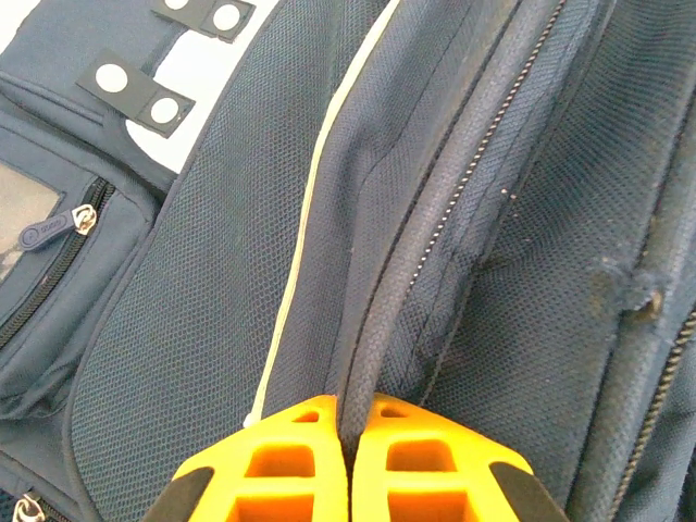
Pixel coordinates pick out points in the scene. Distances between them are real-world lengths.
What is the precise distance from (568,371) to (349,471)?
1.70 inches

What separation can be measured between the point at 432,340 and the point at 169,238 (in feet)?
0.311

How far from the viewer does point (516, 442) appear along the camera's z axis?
80 millimetres

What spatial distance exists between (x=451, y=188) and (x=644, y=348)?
4.1 centimetres

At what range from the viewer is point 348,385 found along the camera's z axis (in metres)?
0.073

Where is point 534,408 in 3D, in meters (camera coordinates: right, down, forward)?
(0.036, 0.028, 0.079)

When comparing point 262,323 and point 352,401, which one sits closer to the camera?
point 352,401

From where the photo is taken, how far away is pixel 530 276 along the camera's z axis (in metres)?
0.088

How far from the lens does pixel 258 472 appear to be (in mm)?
69

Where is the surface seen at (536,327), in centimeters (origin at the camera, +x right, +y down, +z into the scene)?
(3.8, 1.3, 8.4)

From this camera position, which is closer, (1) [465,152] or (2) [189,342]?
(1) [465,152]

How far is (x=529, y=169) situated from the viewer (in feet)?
0.306

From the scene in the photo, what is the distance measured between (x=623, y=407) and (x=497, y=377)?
2.2 cm

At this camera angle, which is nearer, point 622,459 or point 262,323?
point 622,459

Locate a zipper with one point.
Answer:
(444, 221)

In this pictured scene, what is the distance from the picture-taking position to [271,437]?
2.85 inches

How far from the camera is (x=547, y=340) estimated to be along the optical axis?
0.268 feet

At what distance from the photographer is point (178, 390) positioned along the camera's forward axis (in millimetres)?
129
